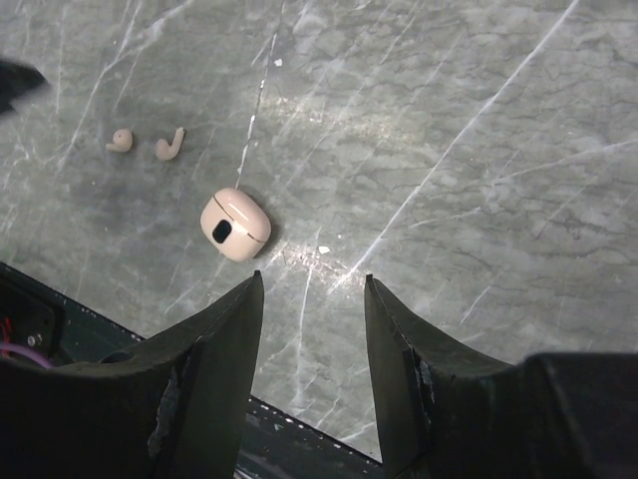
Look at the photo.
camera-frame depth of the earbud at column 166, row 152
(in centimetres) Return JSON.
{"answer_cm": 32.0}
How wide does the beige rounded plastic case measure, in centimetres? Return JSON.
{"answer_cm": 5.2}
